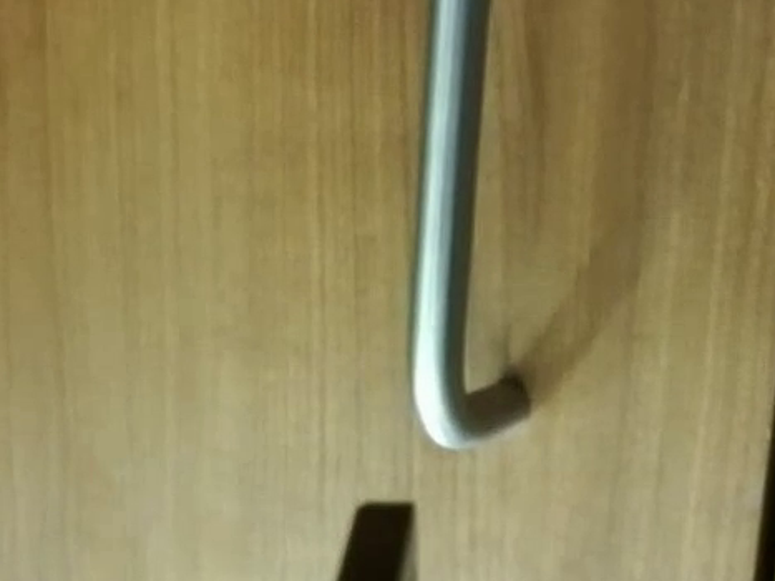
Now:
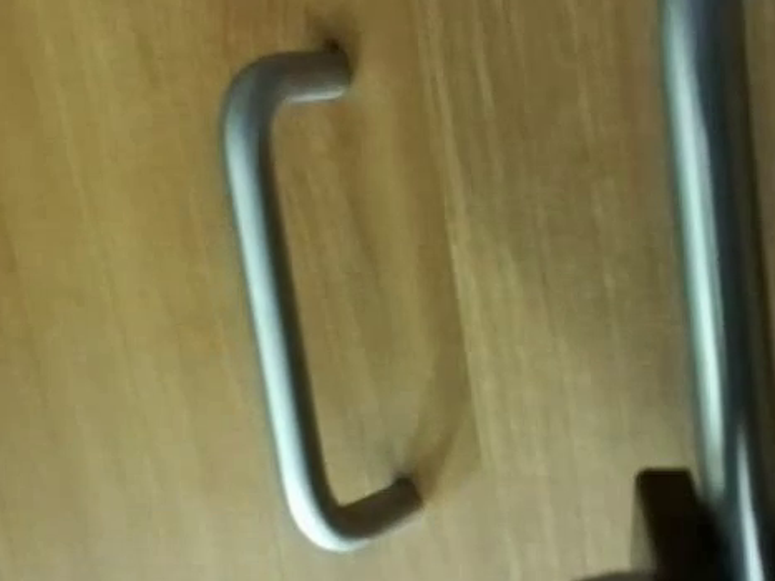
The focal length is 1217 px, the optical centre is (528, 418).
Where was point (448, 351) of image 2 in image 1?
[607, 237]
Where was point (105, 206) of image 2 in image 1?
out of view
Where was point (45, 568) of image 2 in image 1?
[0, 409]
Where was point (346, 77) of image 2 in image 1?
out of view
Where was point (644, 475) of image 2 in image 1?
moved
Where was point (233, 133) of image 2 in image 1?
out of view
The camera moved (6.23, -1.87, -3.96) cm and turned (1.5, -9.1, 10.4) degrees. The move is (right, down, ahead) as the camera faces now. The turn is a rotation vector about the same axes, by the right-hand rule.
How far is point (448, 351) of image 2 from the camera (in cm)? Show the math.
In image 1: (607, 237)
Lens distortion: small
Corrected for the turn = (607, 237) rotated by (-1.5, 9.1, -10.4) degrees = (771, 237)
Disparity in x = 771 - 448 = 323 px
Pixels from centre = 771 - 528 = 243 px
Depth = (focal length * move right - pixels from centre * move ahead) / disparity = (1217 * 6.23 - 243 * (-3.96)) / 323 = (7581.91 - (-962.28)) / 323 = 8544.19 / 323 = 26.5 cm
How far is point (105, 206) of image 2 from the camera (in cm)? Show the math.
In image 1: out of view, so can't triangulate
Depth ~ 30.5 cm
